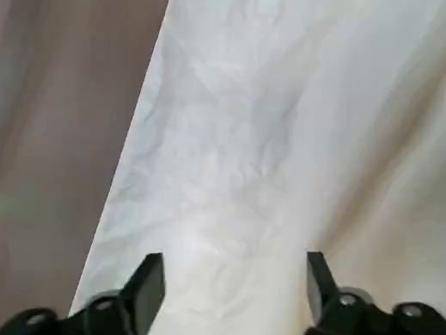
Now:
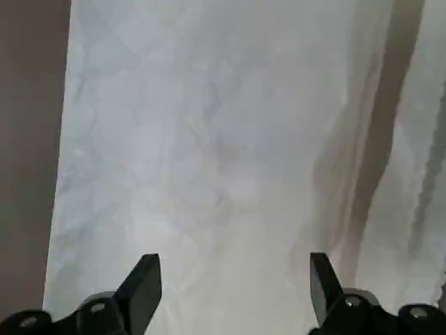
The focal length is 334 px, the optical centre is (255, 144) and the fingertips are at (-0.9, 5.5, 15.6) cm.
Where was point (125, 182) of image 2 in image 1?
[178, 202]
